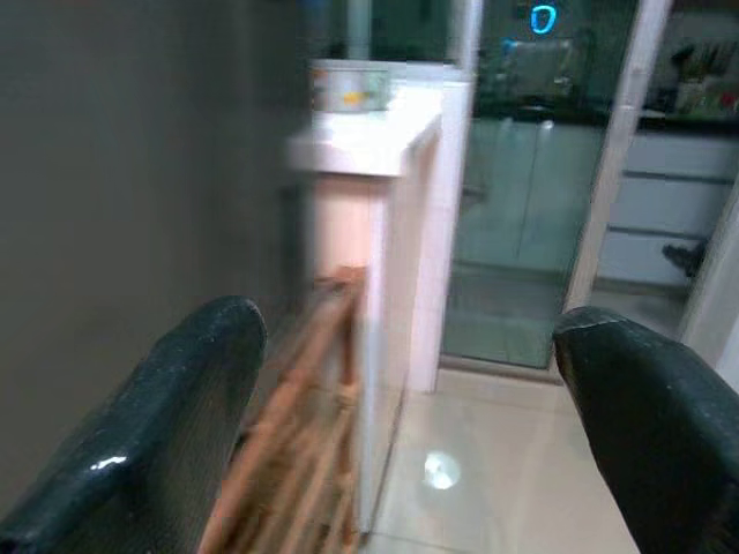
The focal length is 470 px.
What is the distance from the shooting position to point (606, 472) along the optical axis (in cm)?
8.2

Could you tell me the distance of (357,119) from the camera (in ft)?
2.671

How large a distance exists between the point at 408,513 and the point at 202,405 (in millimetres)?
1026

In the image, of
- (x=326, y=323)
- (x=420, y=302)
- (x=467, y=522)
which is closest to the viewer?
(x=326, y=323)

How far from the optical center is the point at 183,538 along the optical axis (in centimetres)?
6.8

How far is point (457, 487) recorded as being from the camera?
3.389ft

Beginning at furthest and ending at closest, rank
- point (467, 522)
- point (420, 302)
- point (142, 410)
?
point (420, 302) > point (467, 522) > point (142, 410)

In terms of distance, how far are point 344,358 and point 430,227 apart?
540 millimetres

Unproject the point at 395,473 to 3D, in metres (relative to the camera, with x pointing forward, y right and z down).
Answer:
(1.057, 0.049, 0.443)

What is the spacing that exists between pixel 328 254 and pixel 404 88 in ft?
1.855

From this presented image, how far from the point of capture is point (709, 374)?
69 mm

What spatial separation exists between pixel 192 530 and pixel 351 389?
2.038ft

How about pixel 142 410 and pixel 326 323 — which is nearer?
pixel 142 410

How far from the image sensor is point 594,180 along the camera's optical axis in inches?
45.84

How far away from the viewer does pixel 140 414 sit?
60 mm

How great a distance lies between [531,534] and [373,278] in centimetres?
69.5

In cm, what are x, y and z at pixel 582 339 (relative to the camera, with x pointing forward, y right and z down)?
(9.2, 4.1, 1.2)

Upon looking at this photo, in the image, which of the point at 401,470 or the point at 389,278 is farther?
the point at 401,470

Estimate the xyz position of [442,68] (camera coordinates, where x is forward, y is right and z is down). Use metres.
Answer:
(0.990, 0.147, -0.449)

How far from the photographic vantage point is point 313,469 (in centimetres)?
54.5

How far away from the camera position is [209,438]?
72 millimetres

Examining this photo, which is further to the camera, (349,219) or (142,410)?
(349,219)
